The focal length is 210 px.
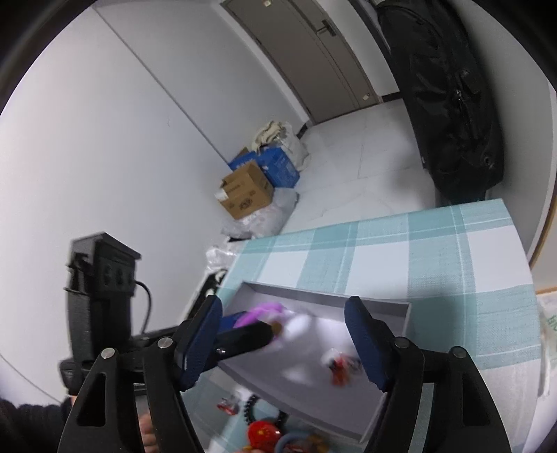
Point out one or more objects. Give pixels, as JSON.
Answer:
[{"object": "small red-and-clear trinket", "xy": [339, 367]}]

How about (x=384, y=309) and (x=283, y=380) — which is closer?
(x=384, y=309)

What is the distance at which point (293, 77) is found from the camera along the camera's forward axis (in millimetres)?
1849

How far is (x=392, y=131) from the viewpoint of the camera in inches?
49.48

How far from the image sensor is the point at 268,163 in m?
1.235

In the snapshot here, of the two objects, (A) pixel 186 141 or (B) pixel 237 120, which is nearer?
(A) pixel 186 141

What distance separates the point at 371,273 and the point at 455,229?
0.114 m

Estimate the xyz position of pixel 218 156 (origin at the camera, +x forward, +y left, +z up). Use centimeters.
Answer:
(128.2, 42.5, 55.9)

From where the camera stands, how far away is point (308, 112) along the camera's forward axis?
2.158 metres

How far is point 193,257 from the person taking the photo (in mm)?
1101

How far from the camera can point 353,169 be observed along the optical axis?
46.79 inches

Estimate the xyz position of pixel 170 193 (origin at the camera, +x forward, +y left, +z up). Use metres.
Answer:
(1.009, 0.604, 0.254)

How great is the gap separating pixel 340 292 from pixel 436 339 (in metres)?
0.121

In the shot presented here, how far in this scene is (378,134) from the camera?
1.330m

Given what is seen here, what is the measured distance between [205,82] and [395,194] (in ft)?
4.835

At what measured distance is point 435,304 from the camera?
6.13 inches

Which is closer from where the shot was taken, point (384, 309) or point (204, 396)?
point (384, 309)

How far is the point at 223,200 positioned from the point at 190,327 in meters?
1.148
